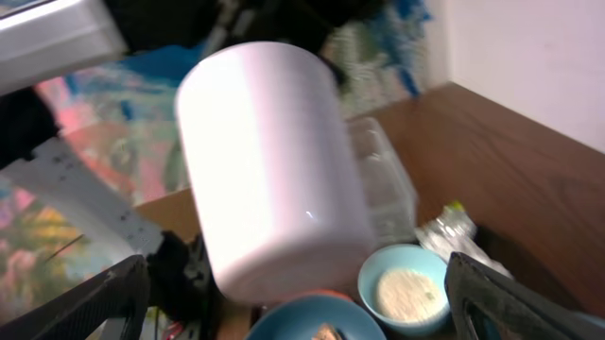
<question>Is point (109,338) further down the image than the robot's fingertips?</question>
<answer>yes</answer>
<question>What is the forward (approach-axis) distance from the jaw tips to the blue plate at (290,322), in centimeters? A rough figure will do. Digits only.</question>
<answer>22</answer>
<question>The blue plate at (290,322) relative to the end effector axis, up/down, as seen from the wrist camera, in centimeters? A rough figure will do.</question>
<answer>down 30</answer>
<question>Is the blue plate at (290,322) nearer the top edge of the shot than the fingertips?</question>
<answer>no</answer>
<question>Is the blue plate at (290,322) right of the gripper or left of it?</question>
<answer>left</answer>
